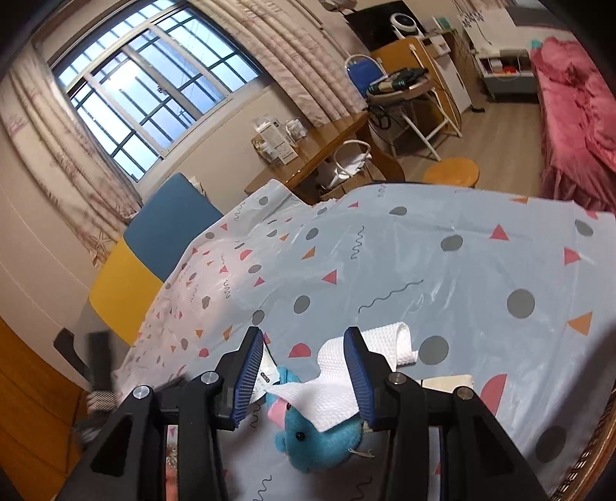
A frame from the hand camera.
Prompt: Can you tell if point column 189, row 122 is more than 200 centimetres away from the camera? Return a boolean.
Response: False

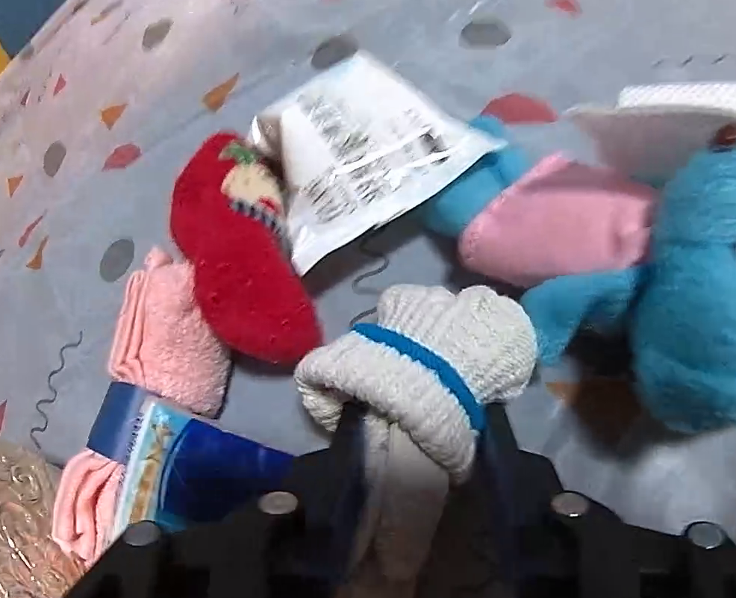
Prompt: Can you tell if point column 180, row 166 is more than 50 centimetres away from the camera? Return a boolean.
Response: False

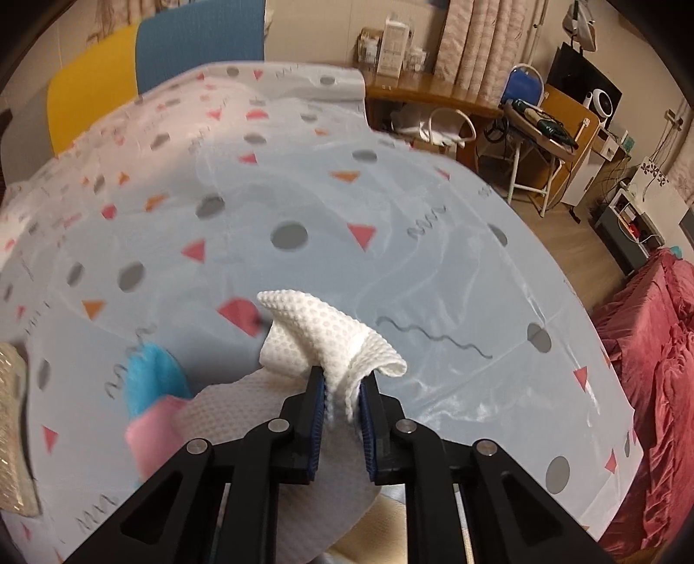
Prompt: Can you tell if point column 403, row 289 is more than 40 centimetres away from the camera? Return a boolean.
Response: False

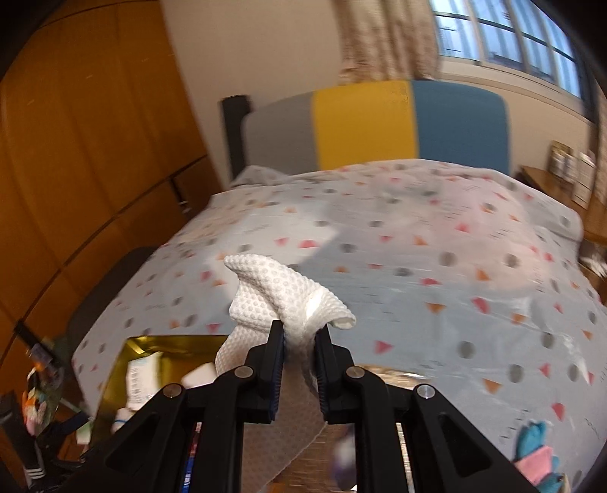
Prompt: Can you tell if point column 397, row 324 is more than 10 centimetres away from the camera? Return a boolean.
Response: True

